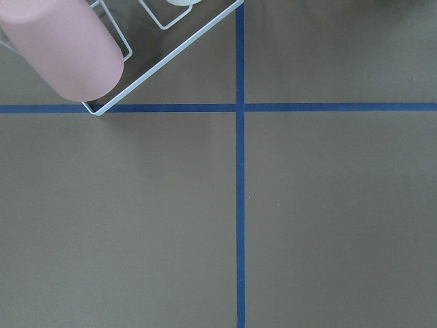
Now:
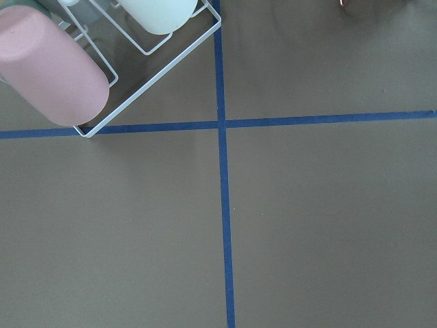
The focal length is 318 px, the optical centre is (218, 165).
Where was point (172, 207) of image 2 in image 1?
[184, 193]
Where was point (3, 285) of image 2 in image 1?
[4, 266]
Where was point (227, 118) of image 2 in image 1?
[245, 101]
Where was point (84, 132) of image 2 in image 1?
[93, 110]
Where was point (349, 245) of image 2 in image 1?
[367, 240]
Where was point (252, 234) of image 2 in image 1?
[267, 224]
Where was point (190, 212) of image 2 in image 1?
[203, 199]
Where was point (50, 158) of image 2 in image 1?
[57, 135]
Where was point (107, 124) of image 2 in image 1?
[118, 102]
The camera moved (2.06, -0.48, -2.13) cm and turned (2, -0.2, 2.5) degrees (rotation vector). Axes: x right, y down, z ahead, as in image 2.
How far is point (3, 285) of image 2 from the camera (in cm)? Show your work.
Match in image 1: (4, 266)
Lens distortion: small
Corrected for the turn = (4, 266) rotated by (-2, 0.2, -2.5) degrees = (8, 287)
Parallax in x = 8 - 3 = 5 px, too small to triangulate
Depth by eye ~ 41.0 cm
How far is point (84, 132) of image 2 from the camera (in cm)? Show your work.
Match in image 1: (93, 110)
Lens distortion: small
Corrected for the turn = (93, 110) rotated by (-2, 0.2, -2.5) degrees = (93, 127)
Parallax in x = 93 - 84 = 9 px, too small to triangulate
Depth by eye ~ 41.3 cm
